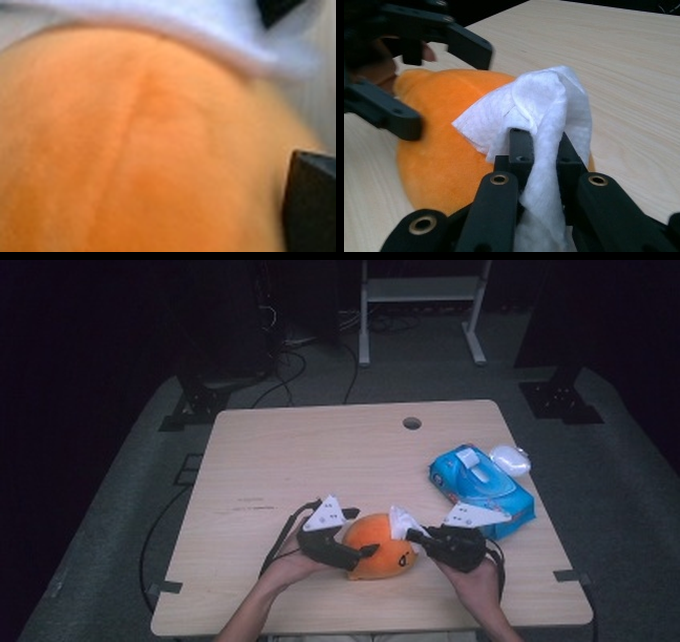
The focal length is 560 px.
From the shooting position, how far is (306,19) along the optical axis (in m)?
0.167

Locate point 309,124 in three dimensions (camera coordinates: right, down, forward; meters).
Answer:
(0.064, 0.000, 0.293)

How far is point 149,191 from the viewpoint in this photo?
4.12 inches

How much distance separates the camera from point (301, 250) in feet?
0.324

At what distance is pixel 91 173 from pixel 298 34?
3.48 inches

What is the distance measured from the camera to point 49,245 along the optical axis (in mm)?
91

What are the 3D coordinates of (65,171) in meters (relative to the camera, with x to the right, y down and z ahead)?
(-0.019, 0.008, 0.102)

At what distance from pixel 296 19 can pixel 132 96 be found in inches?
2.67

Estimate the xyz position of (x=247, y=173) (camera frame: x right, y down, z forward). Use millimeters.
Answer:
(13, 8, 100)

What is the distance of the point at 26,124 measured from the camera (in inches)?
4.17

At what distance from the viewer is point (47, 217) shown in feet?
0.323

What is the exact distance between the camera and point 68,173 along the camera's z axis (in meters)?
0.101

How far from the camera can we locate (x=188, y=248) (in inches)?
4.14

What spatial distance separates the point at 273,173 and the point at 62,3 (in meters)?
0.058

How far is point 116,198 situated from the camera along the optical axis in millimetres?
102
